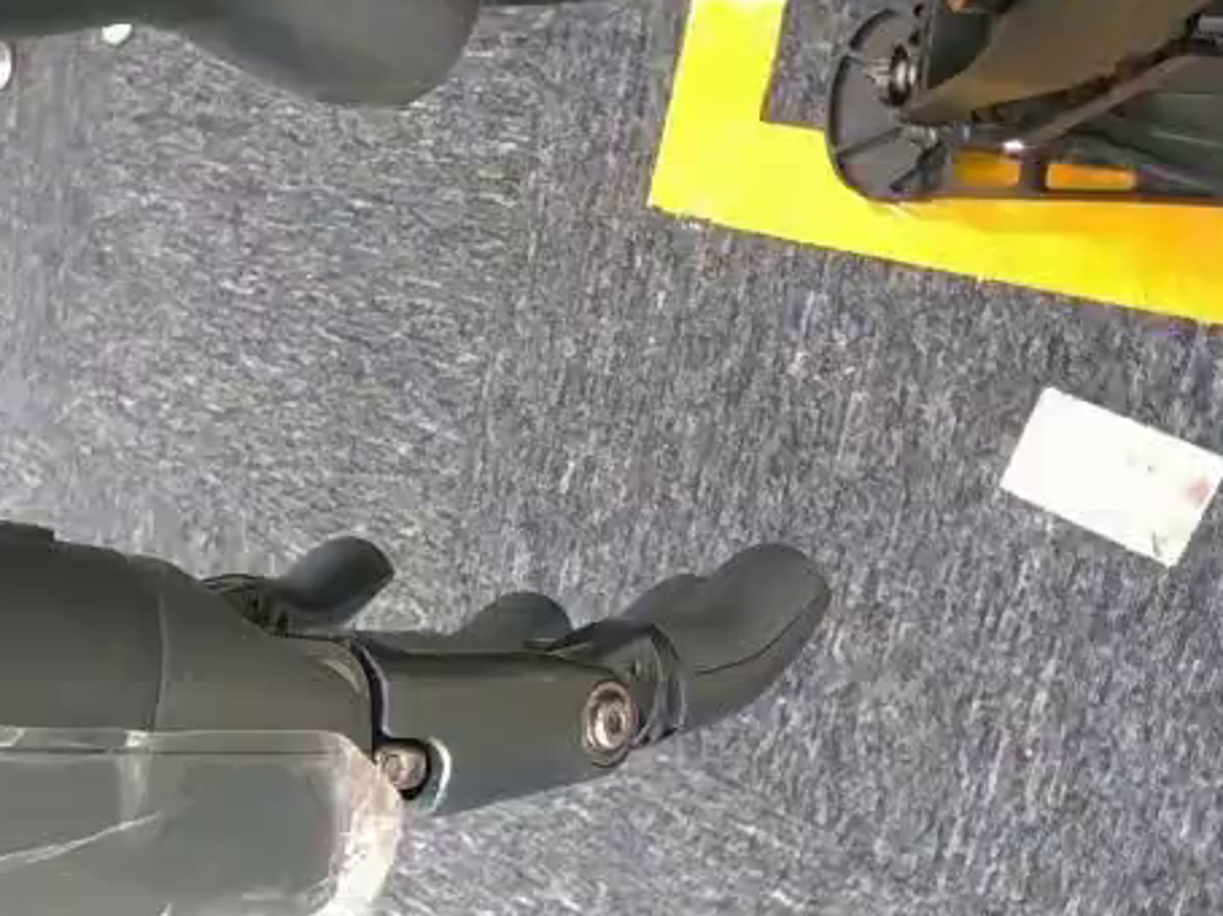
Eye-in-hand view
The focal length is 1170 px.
For a two-finger grasp, how wide is the white slip? 53 mm
What distance separates the white slip from the camera? 533 mm
